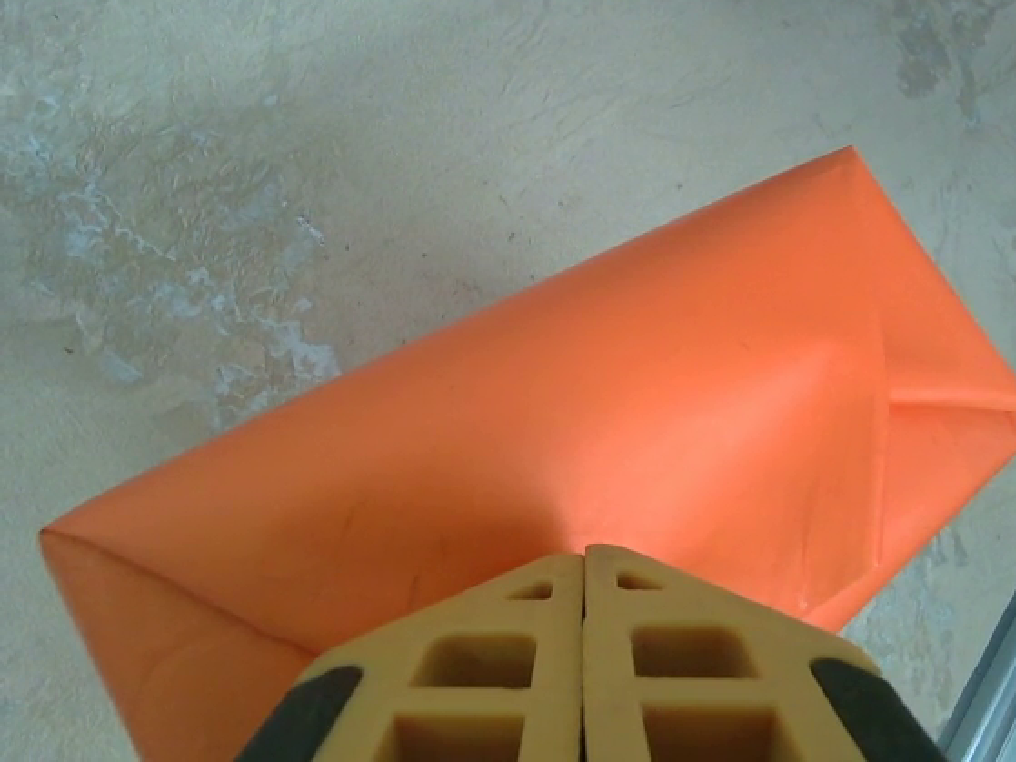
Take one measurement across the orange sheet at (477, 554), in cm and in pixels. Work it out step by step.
Physical size: about 14.7 cm
Edge pixels: (126, 720), (971, 322)
Size in the image = sqrt((971 - 126)^2 + (720 - 322)^2) = 934 px
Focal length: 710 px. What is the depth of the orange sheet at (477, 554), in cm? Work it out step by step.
Distance from the camera = focal length * physical size / size in the image = 710 * 14.7 / 934 = 11.2 cm
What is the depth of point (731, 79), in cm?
34.1
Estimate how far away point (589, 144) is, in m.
0.30
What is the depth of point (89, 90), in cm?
21.5
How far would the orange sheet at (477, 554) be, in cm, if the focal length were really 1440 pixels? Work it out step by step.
Distance from the camera = focal length * physical size / size in the image = 1440 * 14.7 / 934 = 22.7 cm
